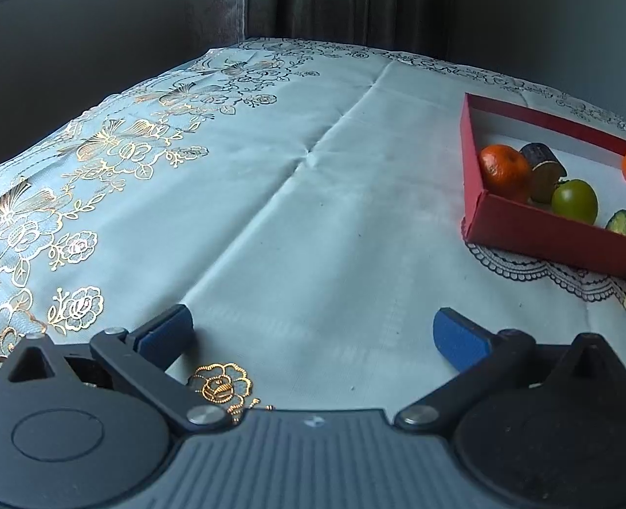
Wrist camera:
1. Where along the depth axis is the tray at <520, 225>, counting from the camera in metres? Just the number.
0.179
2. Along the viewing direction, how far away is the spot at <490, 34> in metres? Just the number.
0.961
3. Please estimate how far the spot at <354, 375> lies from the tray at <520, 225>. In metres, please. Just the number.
0.123
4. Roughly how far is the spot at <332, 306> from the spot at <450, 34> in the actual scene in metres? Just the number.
1.295
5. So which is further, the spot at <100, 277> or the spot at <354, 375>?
spot at <100, 277>
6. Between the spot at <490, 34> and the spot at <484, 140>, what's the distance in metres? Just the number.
1.018
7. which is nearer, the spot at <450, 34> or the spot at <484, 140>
spot at <484, 140>
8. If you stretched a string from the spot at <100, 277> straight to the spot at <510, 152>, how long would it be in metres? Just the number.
0.254
